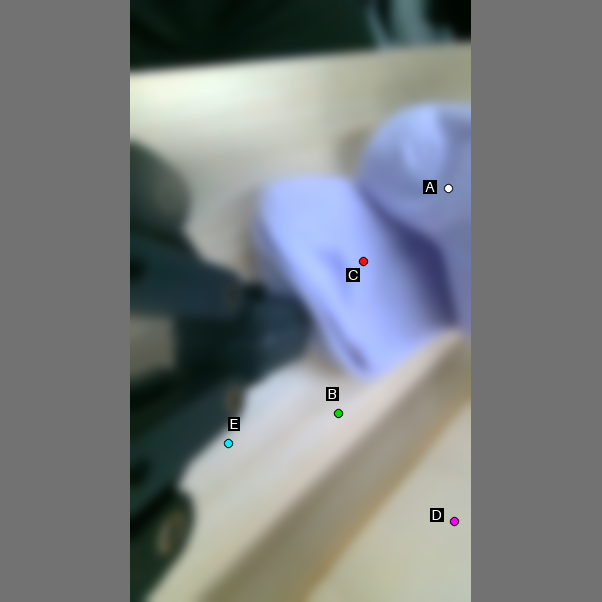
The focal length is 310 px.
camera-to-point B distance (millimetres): 124
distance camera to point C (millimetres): 106
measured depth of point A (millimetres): 96
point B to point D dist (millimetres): 51
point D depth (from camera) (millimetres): 102
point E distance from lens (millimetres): 103
